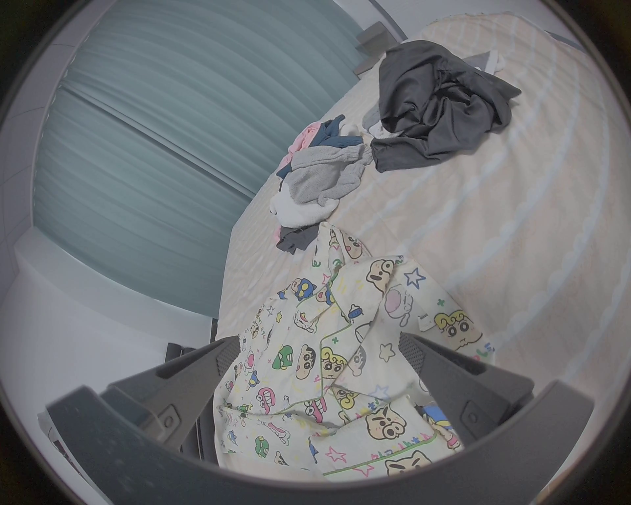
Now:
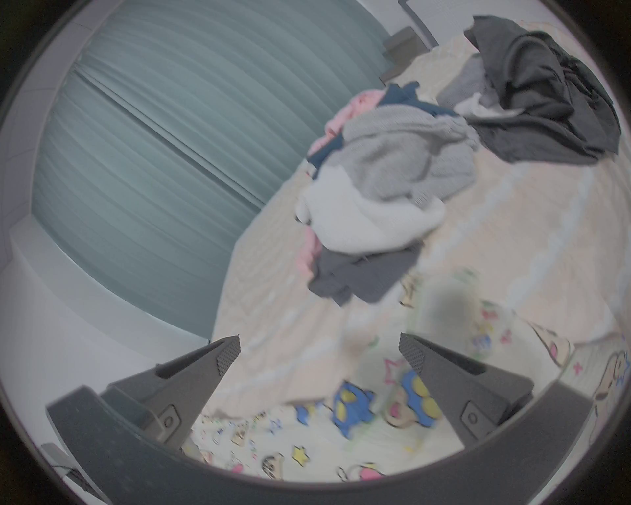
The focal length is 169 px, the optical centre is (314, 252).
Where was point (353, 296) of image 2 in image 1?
[296, 248]
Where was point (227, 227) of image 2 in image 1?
[223, 215]
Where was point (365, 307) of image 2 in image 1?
[300, 252]
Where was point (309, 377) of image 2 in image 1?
[277, 289]
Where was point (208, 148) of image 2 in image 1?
[202, 148]
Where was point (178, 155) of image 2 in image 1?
[175, 156]
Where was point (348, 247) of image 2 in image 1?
[291, 225]
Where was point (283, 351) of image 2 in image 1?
[266, 283]
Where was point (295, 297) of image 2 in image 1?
[273, 255]
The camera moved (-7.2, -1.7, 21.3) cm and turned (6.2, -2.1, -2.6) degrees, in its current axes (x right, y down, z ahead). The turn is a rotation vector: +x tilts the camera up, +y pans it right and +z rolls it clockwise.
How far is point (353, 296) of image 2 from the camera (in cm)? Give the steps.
Match in image 1: (296, 248)
Lens distortion: small
With the camera's turn undone = (296, 248) rotated by (-6.2, 2.1, 2.6) degrees = (302, 266)
Shift in x = 302 - 353 = -51 px
Pixels from centre = 302 - 314 = -12 px
Depth = (focal length × move right - pixels from centre × move ahead) / shift = (169 × (-7.2) - (-12) × 21.3) / (-51) = (-1216.8 - (-255.6)) / (-51) = -961.2 / (-51) = 18.8 cm
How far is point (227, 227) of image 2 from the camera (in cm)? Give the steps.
Match in image 1: (223, 215)
Lens distortion: too large to triangulate
Depth ≈ 116.0 cm
